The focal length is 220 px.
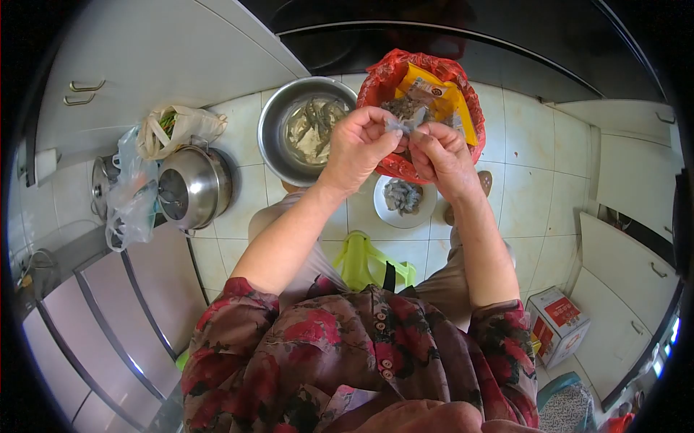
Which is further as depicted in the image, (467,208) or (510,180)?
(510,180)

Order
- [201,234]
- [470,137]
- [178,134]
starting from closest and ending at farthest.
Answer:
[470,137] → [178,134] → [201,234]

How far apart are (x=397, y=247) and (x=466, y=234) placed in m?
0.527

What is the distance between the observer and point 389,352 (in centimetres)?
24.1

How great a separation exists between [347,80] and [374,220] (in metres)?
0.493

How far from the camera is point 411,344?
0.823ft

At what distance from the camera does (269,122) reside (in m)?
0.620

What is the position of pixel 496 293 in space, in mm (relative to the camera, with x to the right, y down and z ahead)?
(220, 104, 271)

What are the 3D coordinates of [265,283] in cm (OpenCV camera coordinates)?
(-11.9, 8.2, 29.0)

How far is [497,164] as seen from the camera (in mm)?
658

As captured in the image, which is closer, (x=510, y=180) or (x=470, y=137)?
(x=470, y=137)

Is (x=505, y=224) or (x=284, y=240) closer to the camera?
(x=284, y=240)

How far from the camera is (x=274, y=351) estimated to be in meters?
0.211

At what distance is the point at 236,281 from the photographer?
28.3cm

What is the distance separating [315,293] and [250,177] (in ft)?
1.856

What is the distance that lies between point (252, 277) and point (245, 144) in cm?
61.5

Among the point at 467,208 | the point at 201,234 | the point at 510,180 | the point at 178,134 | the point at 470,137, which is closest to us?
the point at 467,208

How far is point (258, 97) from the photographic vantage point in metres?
0.665

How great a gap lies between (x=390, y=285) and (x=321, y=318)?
0.225m

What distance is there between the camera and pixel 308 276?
391mm

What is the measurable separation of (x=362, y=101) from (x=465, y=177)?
10.79 inches

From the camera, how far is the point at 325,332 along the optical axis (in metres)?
0.249

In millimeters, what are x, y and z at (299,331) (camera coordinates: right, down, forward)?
(-59, 125, 236)
